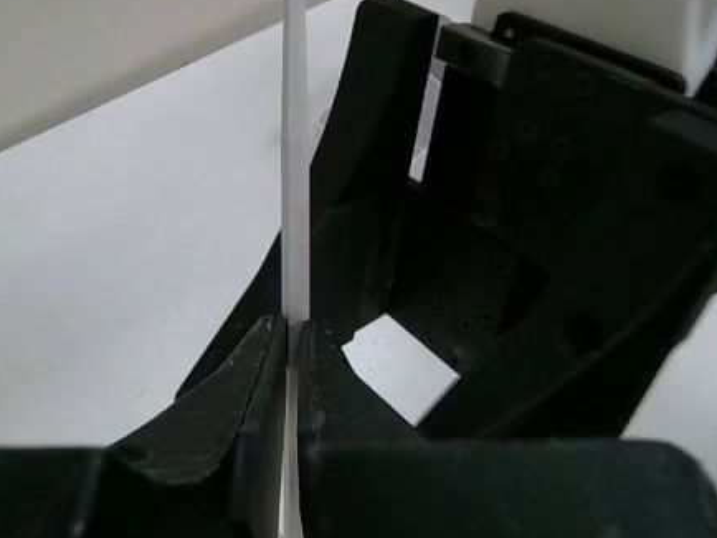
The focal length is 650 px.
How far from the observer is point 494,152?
16.3 cm

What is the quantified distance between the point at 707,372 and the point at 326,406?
2.185 ft

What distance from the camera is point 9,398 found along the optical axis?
487mm

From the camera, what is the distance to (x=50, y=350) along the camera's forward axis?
1.678ft

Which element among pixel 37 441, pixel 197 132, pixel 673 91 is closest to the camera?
pixel 673 91

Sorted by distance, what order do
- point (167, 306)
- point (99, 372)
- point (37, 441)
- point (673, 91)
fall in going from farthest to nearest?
point (167, 306) → point (99, 372) → point (37, 441) → point (673, 91)

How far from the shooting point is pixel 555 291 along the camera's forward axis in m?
0.135

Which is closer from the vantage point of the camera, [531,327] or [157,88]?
[531,327]

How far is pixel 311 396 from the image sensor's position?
0.314 ft

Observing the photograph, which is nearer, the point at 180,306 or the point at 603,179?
the point at 603,179

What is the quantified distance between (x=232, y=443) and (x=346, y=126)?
4.27 inches

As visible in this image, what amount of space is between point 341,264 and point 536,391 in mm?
68

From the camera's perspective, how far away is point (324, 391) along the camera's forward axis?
0.098 meters

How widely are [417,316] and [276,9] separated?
2.106 feet

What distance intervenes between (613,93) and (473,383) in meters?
0.068

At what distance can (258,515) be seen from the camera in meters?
0.085

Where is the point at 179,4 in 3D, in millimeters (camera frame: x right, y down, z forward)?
(-177, -262, 623)

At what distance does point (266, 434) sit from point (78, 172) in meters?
0.566

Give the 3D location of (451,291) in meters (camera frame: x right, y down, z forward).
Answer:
(0.027, 0.006, 0.190)

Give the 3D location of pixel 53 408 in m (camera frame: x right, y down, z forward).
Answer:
(-0.239, 0.110, 0.492)

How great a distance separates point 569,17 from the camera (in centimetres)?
15.0

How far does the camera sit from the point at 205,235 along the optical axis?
59.3 centimetres

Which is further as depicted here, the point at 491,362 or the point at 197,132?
the point at 197,132
